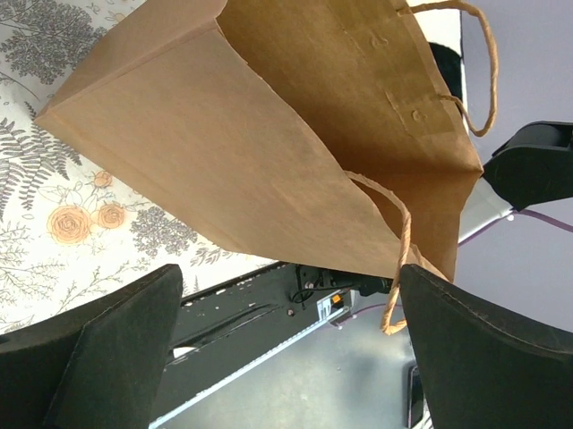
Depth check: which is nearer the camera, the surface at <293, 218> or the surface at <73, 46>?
the surface at <293, 218>
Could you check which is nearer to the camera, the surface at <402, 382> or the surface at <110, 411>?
the surface at <110, 411>
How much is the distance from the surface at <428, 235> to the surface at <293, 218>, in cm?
12 cm
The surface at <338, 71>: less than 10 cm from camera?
no
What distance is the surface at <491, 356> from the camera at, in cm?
8 cm
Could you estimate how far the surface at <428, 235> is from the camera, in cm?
32 cm
